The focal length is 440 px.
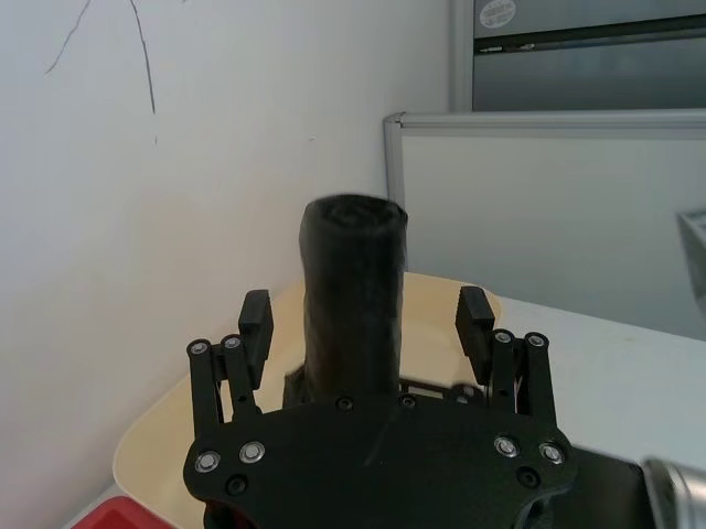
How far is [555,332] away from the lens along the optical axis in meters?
0.568

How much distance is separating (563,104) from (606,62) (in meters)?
0.092

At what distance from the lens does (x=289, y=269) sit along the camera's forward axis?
56.6 cm

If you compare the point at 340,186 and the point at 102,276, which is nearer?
the point at 102,276

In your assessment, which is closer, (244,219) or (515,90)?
(244,219)

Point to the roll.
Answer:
(354, 280)

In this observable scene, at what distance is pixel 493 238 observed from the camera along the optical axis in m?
0.693

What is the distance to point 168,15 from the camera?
1.118ft

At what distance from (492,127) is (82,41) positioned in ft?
1.668

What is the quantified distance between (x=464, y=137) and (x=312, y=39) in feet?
0.892

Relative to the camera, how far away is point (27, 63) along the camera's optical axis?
271 mm

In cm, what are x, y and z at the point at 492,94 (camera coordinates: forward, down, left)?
(86.2, -34.4, -28.0)

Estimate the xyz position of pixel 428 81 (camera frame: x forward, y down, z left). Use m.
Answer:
(0.806, -0.346, -0.143)

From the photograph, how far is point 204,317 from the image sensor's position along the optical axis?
462mm

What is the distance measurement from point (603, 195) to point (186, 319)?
562mm

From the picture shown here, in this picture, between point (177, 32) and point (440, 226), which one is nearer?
point (177, 32)

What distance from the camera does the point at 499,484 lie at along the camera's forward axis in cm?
9.3

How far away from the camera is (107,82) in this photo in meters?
0.314
